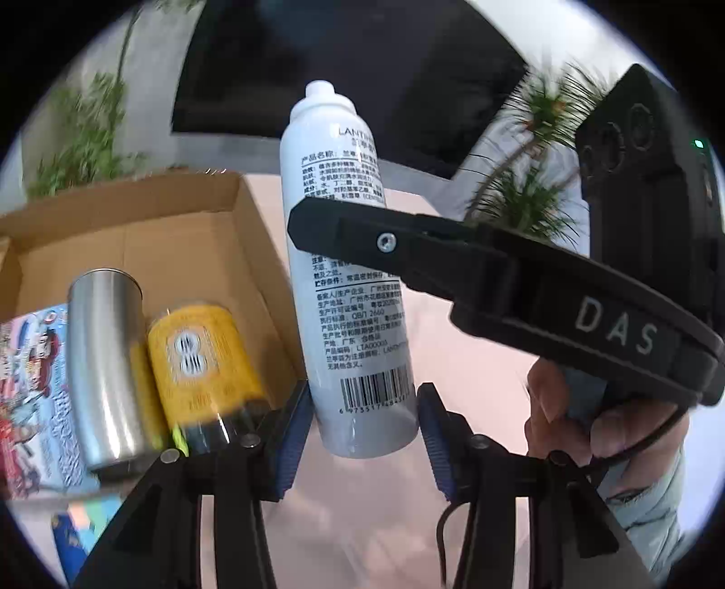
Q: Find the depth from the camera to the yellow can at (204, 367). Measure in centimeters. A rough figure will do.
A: 15 cm
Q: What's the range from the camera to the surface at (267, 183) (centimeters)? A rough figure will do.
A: 47 cm
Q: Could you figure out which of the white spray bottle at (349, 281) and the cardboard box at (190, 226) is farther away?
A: the cardboard box
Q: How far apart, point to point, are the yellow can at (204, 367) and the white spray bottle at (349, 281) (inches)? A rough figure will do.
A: 5 in
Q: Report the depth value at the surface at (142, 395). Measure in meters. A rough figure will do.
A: 0.13 m
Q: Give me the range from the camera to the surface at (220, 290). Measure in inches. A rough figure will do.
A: 11 in
